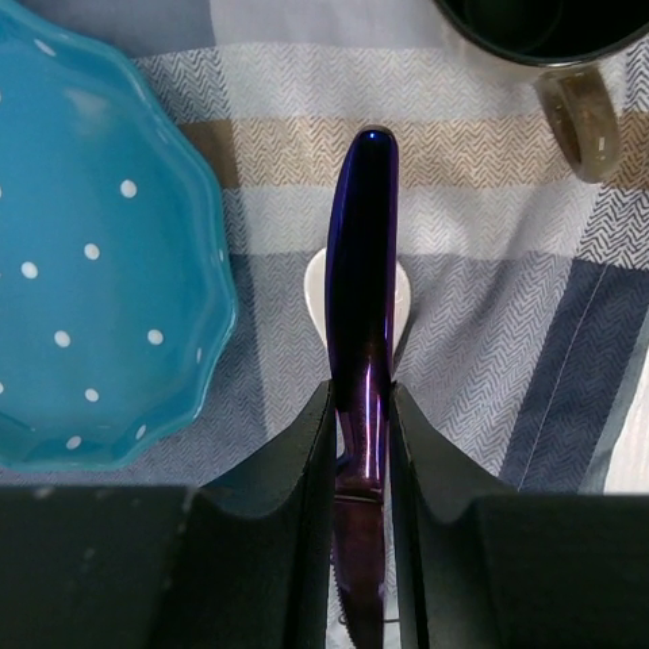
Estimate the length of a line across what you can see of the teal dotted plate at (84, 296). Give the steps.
True size: about 17.6 cm
Edge pixels: (84, 38), (84, 467)
Size in pixels = 467 - 38 = 429 px
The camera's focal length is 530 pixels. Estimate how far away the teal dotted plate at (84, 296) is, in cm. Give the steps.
Distance from the camera = focal length * true size / size in pixels = 530 * 17.6 / 429 = 21.7 cm
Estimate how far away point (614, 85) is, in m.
0.181
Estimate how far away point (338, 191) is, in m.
0.133
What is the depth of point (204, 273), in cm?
21.4
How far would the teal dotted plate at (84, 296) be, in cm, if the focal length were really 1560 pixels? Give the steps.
Distance from the camera = focal length * true size / size in pixels = 1560 * 17.6 / 429 = 64.0 cm
